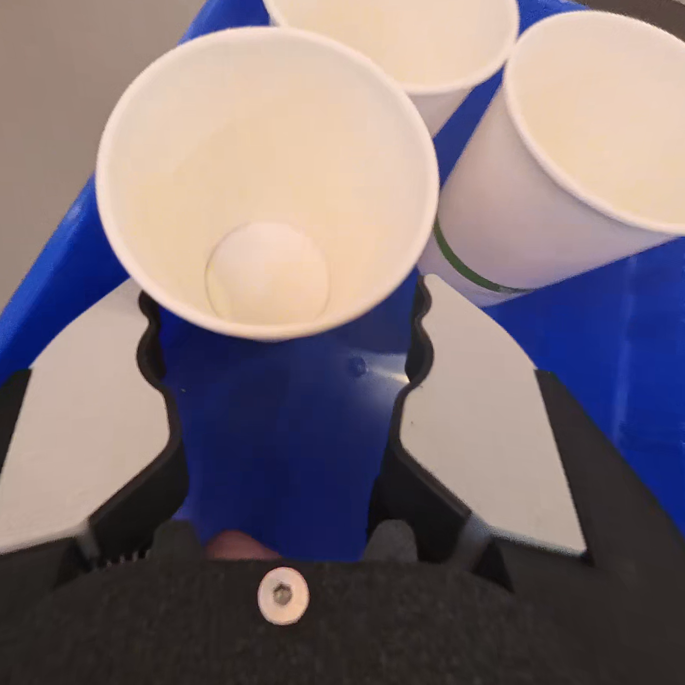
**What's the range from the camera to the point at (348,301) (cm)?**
12.7 cm

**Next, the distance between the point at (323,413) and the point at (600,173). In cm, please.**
15.1 cm

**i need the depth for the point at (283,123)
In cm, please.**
12.6 cm

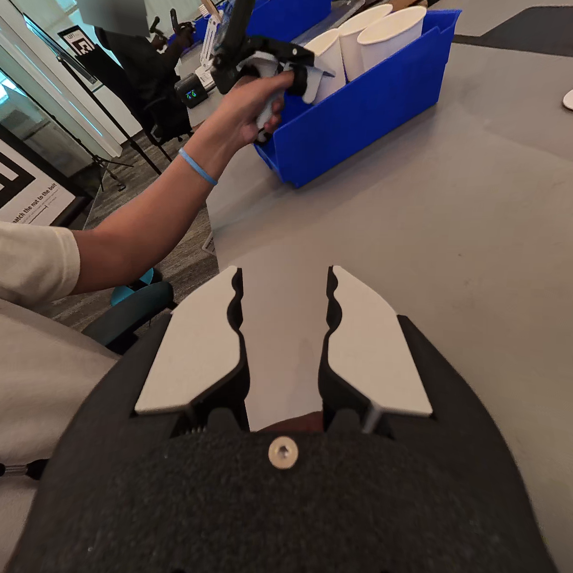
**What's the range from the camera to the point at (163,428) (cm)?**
5.7 cm

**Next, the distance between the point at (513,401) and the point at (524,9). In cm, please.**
69.4 cm

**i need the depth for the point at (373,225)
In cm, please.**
30.7 cm

